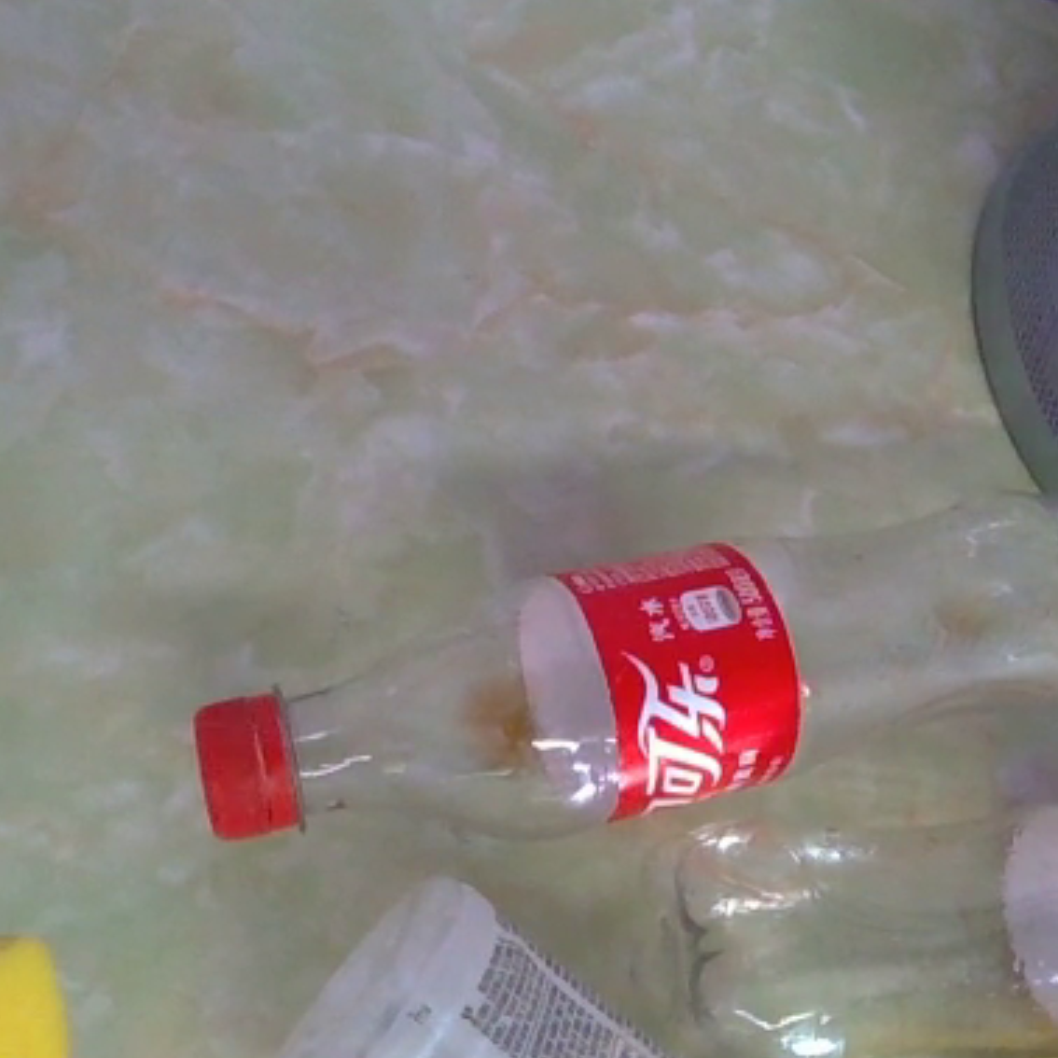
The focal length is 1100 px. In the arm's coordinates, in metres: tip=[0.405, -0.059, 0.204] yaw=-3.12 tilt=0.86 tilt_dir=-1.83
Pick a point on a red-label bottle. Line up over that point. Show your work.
Red-label bottle: pixel (661, 701)
Spot straight below the gripper: (398, 929)
Gap right in the picture ≈ 0.051 m
Gap up in the picture ≈ 0.049 m
Picture right, in the arm's axes = (cos(yaw), sin(yaw)) = (cos(-3.12), sin(-3.12)) = (-1.000, -0.022)
Picture up, in the arm's axes = (-sin(yaw), cos(yaw)) = (0.022, -1.000)
Move = gap right × picture right + gap up × picture up = 0.051 × (-1.000, -0.022) + 0.049 × (0.022, -1.000) = (-0.050, -0.050) m
New position = tip + move = (0.405, -0.059) + (-0.050, -0.050) = (0.355, -0.109) m
Distance to move = √((-0.050)² + (-0.050)²) = 0.071 m
Lined up before the move (within 0.02 m)? 0.071 ≥ 0.02, so no
